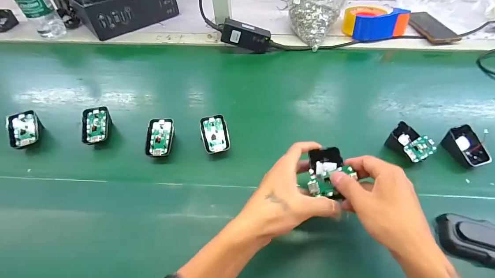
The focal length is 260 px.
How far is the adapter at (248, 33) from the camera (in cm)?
62.9
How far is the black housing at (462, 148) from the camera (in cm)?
44.2
